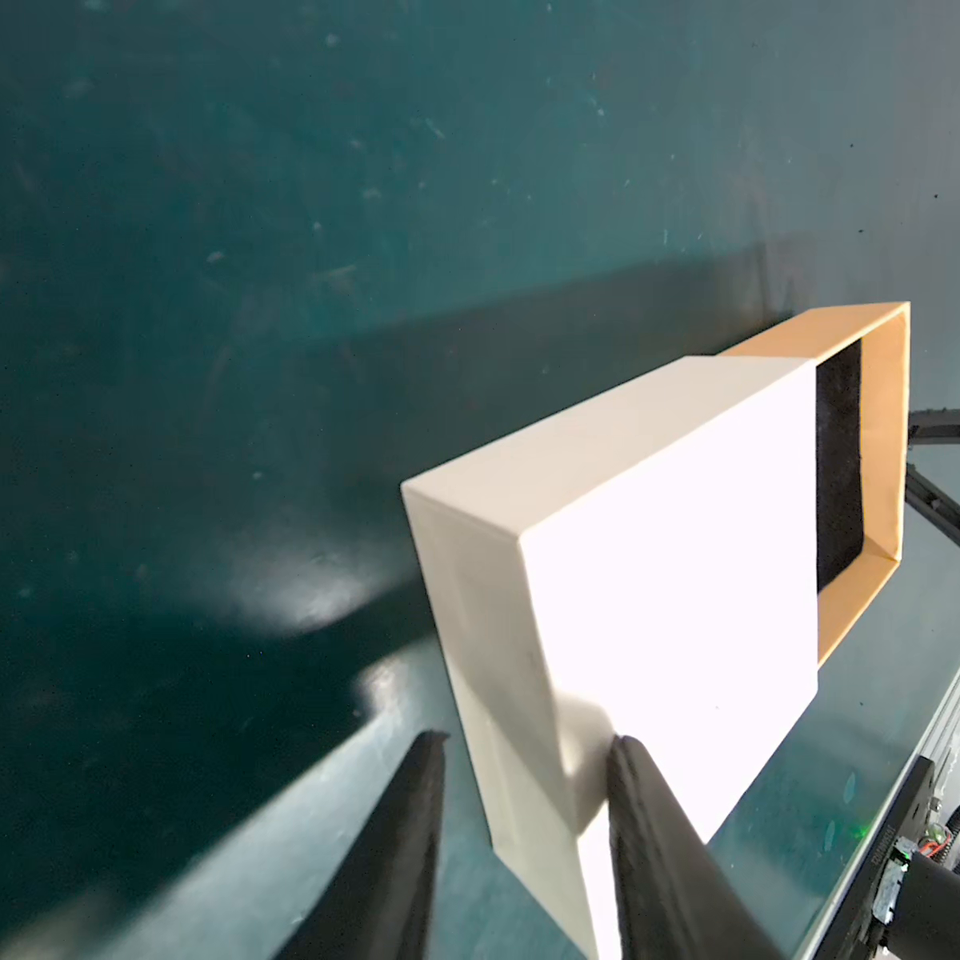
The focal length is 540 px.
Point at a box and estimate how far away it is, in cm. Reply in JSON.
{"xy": [613, 542], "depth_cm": 8.5}
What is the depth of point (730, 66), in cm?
14.4
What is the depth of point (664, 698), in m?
0.100
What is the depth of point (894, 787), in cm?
38.9
